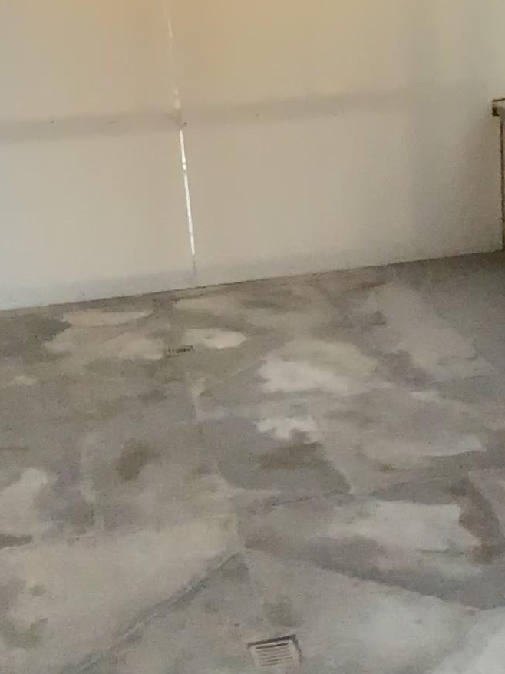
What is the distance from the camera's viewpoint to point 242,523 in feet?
15.5

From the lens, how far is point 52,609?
13.8ft

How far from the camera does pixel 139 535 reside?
15.4 ft

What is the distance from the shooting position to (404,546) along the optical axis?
4420 millimetres

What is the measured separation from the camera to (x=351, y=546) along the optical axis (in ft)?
14.6
